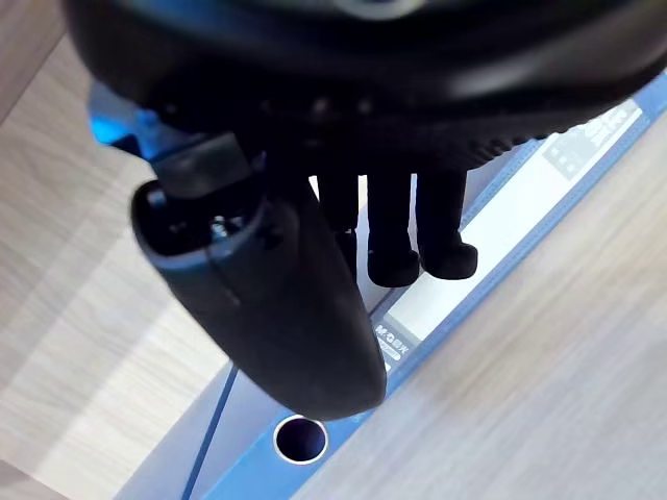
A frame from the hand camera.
<question>camera distance: the surface at (454, 246) less than the surface at (439, 383)? Answer in JSON.</question>
<answer>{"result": true}</answer>
<question>In terms of depth, which comes first from the camera: the surface at (387, 283) or the blue folder at (482, 285)? Answer in JSON.</question>
<answer>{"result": "surface at (387, 283)"}</answer>
<question>Tell me the distance from the viewpoint to the surface at (34, 273). Measure in inches. A rough figure will do. Answer in JSON.</question>
<answer>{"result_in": 13}</answer>
<question>What distance separates the surface at (372, 424) from the camera? Measure in inches. A rough figure will do. Answer in JSON.</question>
<answer>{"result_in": 7}</answer>
<question>Guess how far the surface at (327, 368) is from the lens. Measure in inches. A rough figure will do. Answer in JSON.</question>
<answer>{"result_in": 3}</answer>
<question>Can you estimate how far the blue folder at (482, 285) is from the surface at (254, 345)? Measure in inches. A rough figure will do. Answer in JSON.</question>
<answer>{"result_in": 6}</answer>
